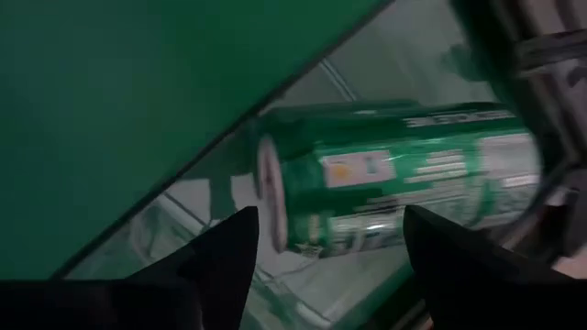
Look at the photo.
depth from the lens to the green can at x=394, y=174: 4.3 in
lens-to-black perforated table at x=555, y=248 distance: black perforated table not visible
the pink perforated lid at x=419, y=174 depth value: no pink perforated lid in view
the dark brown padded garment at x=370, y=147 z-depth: no dark brown padded garment in view
